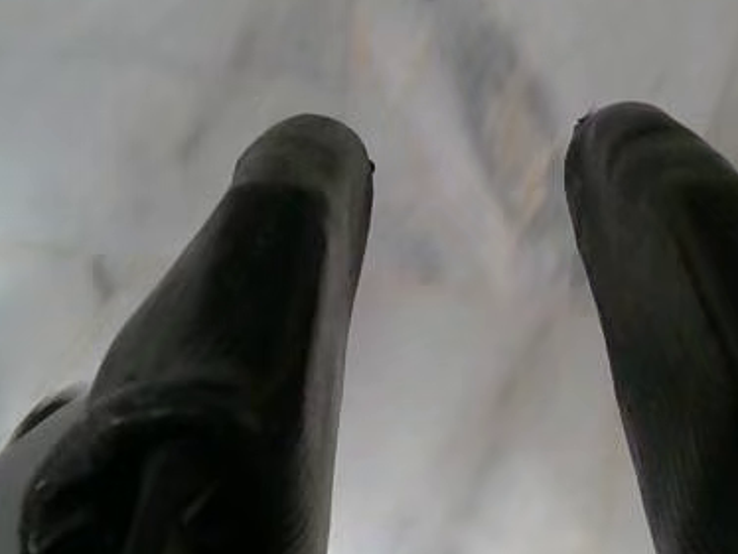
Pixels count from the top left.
distance camera to the point at (54, 308): 26 inches
the point at (492, 355) depth value: 26 inches
shallower of the point at (12, 286) and the point at (592, 127): The point at (592, 127)
the point at (563, 10) distance from the point at (54, 308): 19 inches
the point at (563, 10) distance to camera: 25 inches
